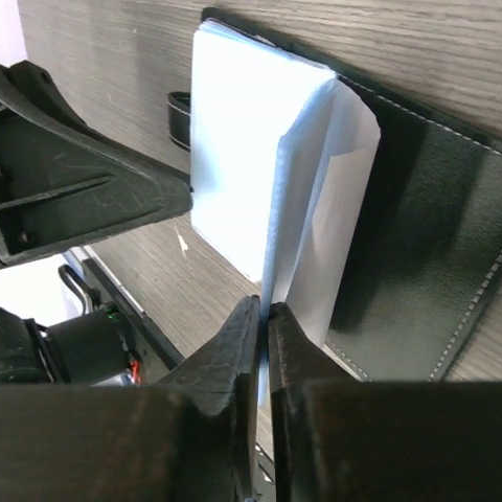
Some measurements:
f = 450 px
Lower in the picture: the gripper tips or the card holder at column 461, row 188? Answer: The gripper tips are lower in the picture.
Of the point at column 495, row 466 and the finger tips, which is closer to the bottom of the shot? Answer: The point at column 495, row 466 is closer to the bottom edge than the finger tips.
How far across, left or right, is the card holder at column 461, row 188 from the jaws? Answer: The off-center distance of the card holder at column 461, row 188 from the gripper centerline is 6 cm right.
